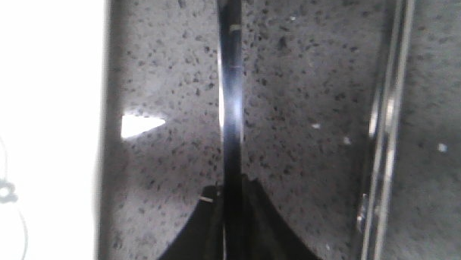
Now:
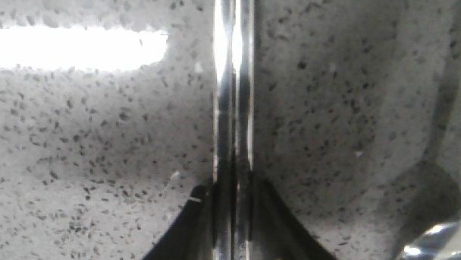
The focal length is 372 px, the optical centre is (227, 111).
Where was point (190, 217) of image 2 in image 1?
on the gripper
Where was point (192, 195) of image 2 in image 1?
on the gripper
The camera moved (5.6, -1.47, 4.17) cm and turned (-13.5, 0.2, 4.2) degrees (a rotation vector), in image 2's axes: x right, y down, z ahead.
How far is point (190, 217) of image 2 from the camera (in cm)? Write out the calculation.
Match in image 1: it moves with the camera, so can't triangulate
Depth ≈ 9.2 cm
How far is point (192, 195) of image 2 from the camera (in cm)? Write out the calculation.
Match in image 1: it moves with the camera, so can't triangulate
Depth ≈ 10.5 cm
